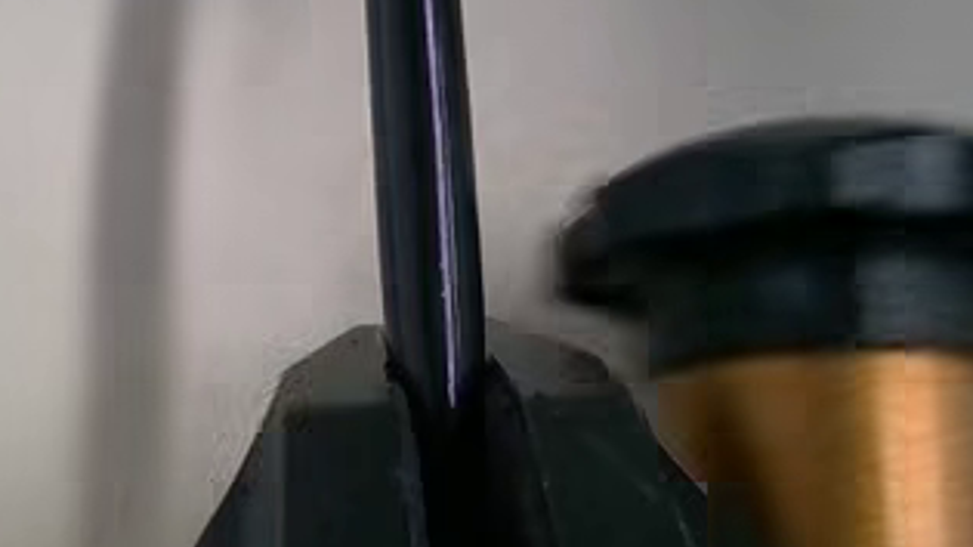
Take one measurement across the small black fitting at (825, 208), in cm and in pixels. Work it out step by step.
Physical span ≈ 1.9 cm
Endpoints: (822, 123), (832, 348)
Span in pixels = √((832 - 822)² + (348 - 123)²) = 225 px
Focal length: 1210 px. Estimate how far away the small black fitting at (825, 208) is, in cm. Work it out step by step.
Distance = focal length × physical span / span in pixels = 1210 × 1.9 / 225 = 10.2 cm
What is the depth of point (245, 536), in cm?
6.9
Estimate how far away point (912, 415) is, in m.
0.097
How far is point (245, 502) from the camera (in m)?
0.071
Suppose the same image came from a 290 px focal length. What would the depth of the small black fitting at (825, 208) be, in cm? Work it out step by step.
Distance = focal length × physical span / span in pixels = 290 × 1.9 / 225 = 2.4 cm
